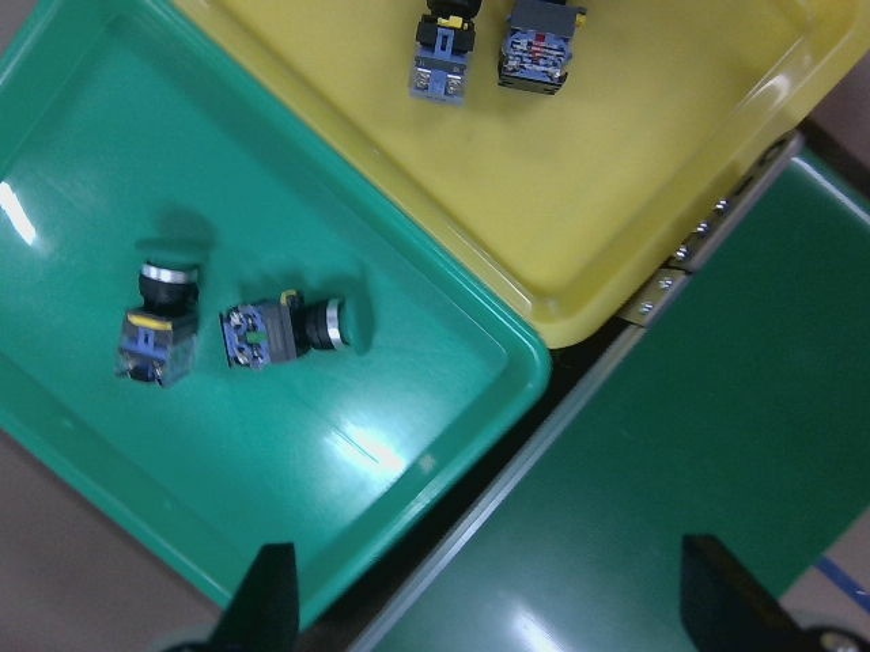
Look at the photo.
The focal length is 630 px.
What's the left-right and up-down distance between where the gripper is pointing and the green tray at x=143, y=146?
left 17.8 centimeters, up 13.7 centimeters
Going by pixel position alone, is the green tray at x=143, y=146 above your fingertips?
yes
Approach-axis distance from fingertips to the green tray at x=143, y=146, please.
21.2 centimeters
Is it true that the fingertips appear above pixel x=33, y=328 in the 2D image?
no
